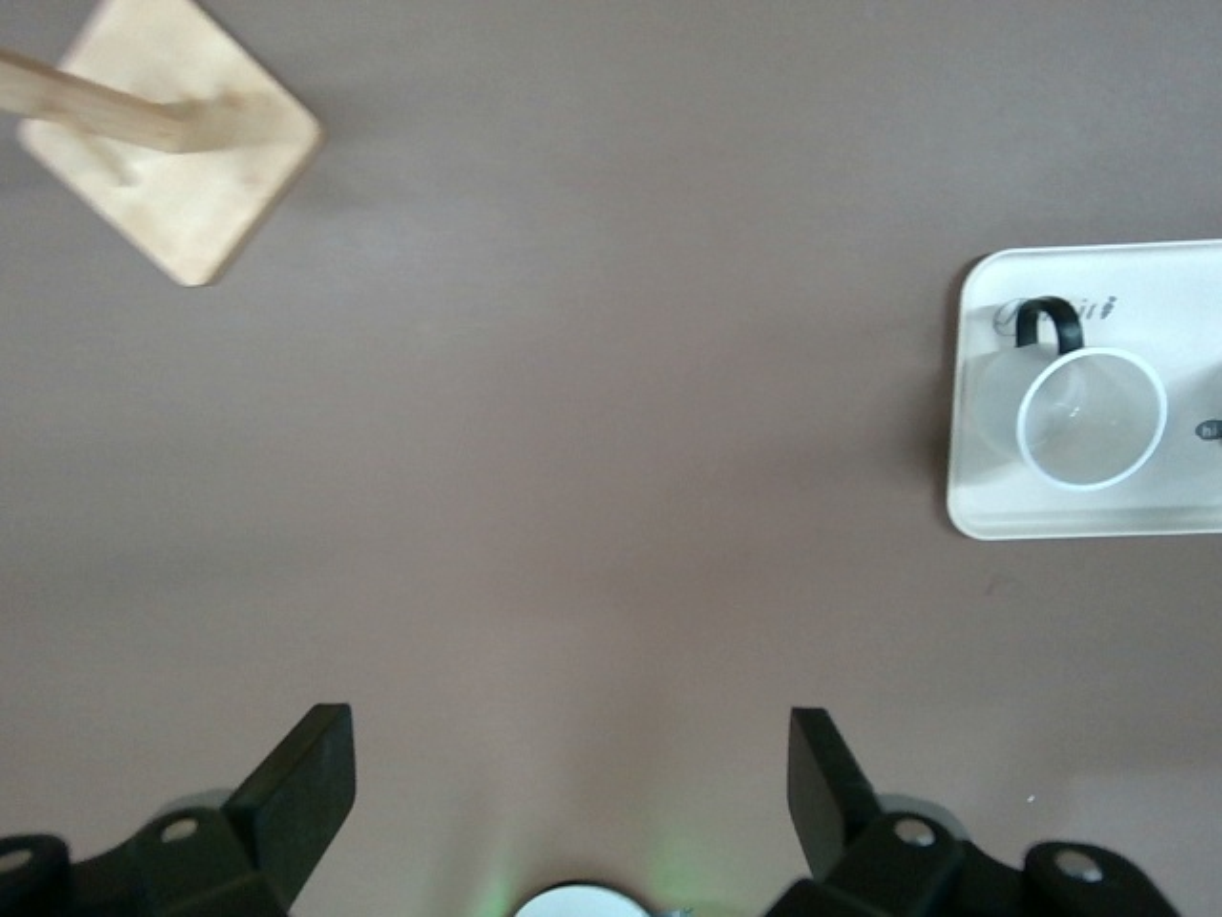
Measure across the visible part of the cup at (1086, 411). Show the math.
Physical size ≈ 11.8 cm
Edge pixels: (1000, 354), (1151, 454)
Apparent size = √((1151 - 1000)² + (454 - 354)²) = 181 px
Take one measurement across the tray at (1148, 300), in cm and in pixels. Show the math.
Physical size ≈ 22.3 cm
Edge pixels: (1084, 247), (1084, 535)
Apparent size = 535 - 247 = 288 px
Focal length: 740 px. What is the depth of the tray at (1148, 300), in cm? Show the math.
Distance from the camera = focal length × physical size / apparent size = 740 × 22.3 / 288 = 57.3 cm
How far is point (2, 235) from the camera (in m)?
0.565
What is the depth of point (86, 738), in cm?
67.5
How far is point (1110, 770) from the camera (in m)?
0.642
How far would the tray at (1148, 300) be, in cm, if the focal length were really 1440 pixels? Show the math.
Distance from the camera = focal length × physical size / apparent size = 1440 × 22.3 / 288 = 111.5 cm
